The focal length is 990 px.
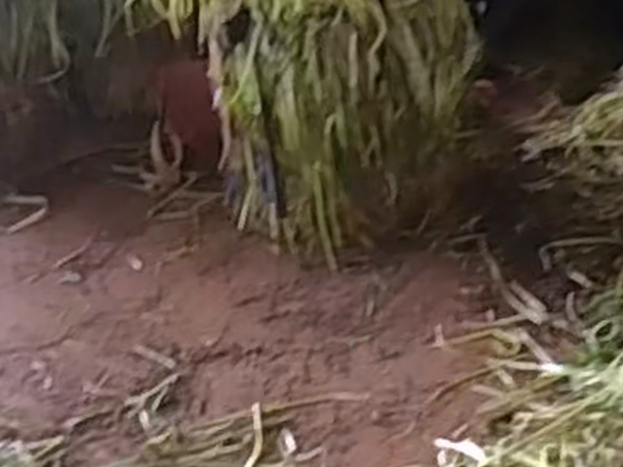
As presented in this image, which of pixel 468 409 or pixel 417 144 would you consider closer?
pixel 468 409

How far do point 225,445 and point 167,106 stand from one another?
2.688 ft

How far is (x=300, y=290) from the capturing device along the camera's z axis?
1539 mm

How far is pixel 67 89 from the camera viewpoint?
200.3 centimetres

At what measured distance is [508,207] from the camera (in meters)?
1.764

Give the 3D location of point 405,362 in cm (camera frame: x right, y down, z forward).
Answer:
(13.0, 17.5, 135.1)

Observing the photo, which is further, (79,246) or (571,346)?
(79,246)

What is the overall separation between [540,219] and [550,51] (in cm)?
79.0

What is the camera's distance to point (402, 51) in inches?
57.20

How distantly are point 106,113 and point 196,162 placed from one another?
29.3 centimetres

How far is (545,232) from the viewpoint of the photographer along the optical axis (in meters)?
1.633

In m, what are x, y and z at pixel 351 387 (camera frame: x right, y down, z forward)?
(0.054, 0.203, 1.320)

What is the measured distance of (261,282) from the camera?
1.570 m

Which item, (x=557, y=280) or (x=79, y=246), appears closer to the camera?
(x=557, y=280)

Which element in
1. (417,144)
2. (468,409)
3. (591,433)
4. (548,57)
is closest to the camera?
(591,433)

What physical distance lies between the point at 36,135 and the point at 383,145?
790 millimetres

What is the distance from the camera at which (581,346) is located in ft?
4.350

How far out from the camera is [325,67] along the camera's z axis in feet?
4.742

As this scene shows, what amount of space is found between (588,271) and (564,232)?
12.9 cm

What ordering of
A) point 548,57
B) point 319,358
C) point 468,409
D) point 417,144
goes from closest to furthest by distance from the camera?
point 468,409 < point 319,358 < point 417,144 < point 548,57

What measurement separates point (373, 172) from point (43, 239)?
0.590m

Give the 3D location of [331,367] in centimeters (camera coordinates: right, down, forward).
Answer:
(2.8, 18.1, 136.1)

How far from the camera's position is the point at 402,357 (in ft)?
4.470
